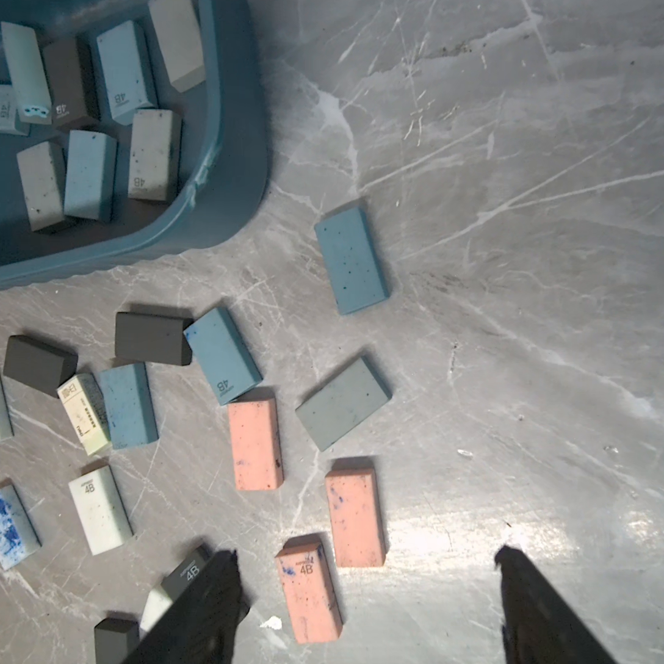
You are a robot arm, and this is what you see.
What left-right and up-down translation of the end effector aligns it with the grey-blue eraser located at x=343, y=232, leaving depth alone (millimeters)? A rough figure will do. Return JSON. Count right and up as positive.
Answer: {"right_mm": -15, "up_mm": 42}
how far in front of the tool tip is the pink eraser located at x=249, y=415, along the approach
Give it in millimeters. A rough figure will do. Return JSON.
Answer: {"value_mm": 115}
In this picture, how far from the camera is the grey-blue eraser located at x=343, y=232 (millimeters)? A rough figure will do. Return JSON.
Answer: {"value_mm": 202}
